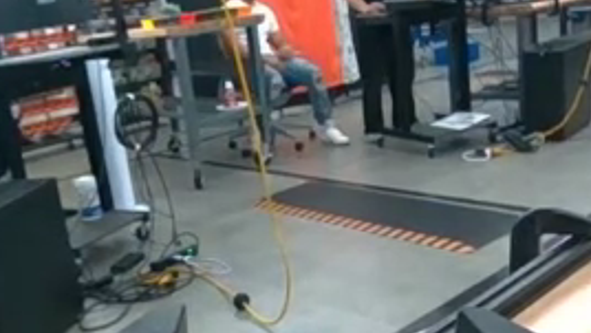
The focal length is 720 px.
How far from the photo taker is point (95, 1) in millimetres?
3157

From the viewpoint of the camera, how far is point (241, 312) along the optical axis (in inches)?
102.72

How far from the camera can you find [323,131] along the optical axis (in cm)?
506.1

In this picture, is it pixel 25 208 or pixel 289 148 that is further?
pixel 289 148

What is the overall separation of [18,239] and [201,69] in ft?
8.648

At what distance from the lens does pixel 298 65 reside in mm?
4561

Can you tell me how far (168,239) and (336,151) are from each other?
1.569 meters

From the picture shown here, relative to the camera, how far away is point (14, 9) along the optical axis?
9.125ft

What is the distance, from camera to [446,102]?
15.850 feet

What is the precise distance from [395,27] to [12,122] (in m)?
2.121

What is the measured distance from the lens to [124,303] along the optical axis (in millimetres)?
2887

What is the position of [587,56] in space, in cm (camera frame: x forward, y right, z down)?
(395.8, 156.1, -58.6)

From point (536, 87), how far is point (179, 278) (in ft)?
7.180

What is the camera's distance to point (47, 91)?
3.359 meters

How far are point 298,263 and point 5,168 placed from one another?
1481mm

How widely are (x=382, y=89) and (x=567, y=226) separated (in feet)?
12.581

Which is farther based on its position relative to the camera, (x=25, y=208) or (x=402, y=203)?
(x=402, y=203)

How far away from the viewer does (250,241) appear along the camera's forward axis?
330.6cm

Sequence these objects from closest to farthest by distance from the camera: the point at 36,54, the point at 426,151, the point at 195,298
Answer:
the point at 195,298 → the point at 36,54 → the point at 426,151

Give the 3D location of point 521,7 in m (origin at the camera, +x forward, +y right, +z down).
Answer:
(3.846, 1.171, -0.822)

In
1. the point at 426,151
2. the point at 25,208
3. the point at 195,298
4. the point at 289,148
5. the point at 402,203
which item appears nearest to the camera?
the point at 25,208

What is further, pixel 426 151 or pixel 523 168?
pixel 426 151

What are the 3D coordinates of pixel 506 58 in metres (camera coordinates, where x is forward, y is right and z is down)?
(5.083, 1.448, -0.740)
